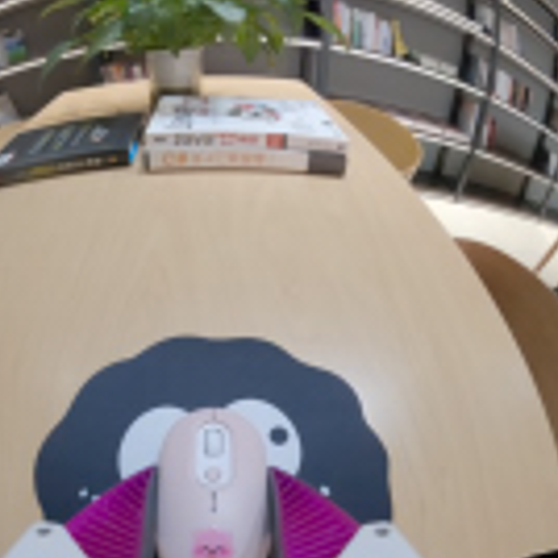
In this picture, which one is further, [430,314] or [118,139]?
[118,139]

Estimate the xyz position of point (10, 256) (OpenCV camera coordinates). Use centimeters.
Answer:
(-27.1, -3.4, 30.2)

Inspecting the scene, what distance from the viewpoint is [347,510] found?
17.9 cm

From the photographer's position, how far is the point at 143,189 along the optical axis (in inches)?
16.04

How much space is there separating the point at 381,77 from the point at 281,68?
2.140 feet

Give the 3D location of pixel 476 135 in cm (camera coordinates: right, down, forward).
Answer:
(133.9, -97.5, 197.4)

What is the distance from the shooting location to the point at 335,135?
1.544 feet

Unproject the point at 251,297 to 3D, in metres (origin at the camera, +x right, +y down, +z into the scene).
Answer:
(-0.022, 0.015, 0.298)

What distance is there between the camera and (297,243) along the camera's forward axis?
0.361m

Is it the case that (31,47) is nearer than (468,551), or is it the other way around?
(468,551)

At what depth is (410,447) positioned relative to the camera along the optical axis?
8.57 inches

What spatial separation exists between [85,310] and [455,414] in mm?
305

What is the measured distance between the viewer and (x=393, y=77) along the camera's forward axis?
2.011m

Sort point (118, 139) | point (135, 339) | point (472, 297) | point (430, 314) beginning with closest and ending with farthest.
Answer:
point (135, 339), point (430, 314), point (472, 297), point (118, 139)

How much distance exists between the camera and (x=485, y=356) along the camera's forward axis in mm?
289

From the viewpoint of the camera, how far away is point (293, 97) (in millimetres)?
800

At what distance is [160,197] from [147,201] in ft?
0.053

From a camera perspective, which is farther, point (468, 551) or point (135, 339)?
point (135, 339)

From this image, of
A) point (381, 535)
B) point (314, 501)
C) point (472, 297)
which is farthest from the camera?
point (472, 297)

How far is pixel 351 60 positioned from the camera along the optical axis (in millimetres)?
1911

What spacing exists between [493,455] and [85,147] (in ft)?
1.883

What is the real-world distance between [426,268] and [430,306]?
0.186 ft

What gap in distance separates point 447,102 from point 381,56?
0.836m
